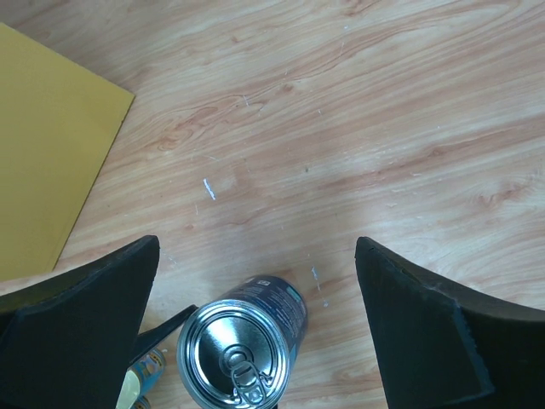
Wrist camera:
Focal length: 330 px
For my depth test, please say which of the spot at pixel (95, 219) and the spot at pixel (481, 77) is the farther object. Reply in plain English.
The spot at pixel (95, 219) is the farther one.
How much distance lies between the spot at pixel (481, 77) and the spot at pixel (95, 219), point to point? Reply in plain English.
Straight line: 43.7 centimeters.
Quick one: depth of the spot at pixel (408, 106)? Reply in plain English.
The depth is 31.7 centimeters.
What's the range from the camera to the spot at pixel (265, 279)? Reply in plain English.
That's 29.6 centimeters.
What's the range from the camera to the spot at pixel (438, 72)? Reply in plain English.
Roughly 31.2 centimeters.
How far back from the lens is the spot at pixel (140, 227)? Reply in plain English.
That's 38.0 centimeters.
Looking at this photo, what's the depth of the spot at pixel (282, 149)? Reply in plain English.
That's 34.5 centimeters.
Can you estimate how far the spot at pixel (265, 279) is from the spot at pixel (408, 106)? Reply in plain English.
Close to 21.3 centimeters.
